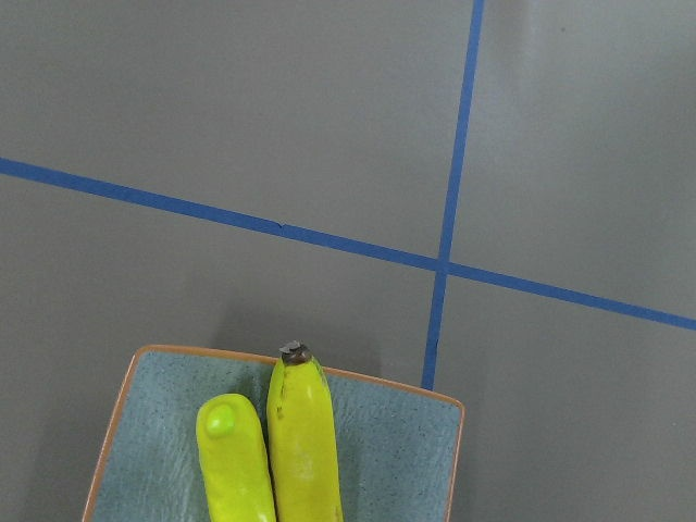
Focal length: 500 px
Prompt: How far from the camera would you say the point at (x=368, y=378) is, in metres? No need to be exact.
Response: 0.32 m

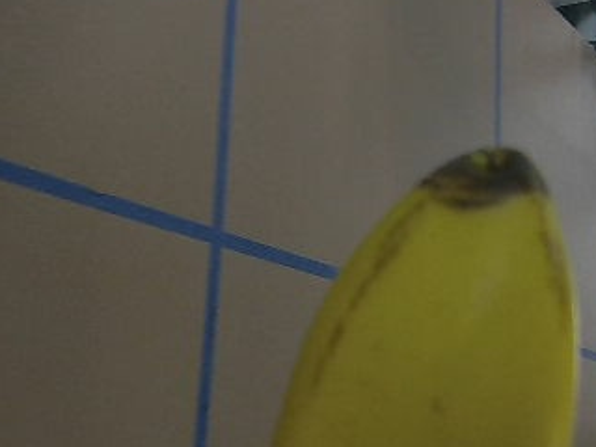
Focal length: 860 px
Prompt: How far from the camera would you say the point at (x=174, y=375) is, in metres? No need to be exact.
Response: 0.50 m

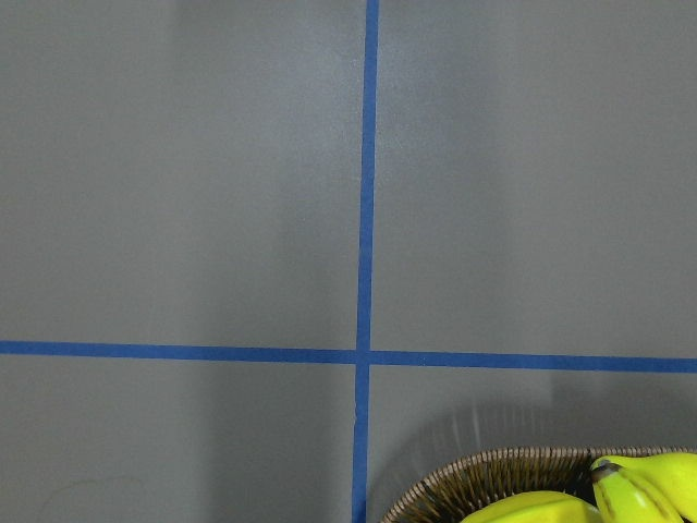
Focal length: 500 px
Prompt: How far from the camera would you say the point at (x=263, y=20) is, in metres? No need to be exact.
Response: 0.42 m

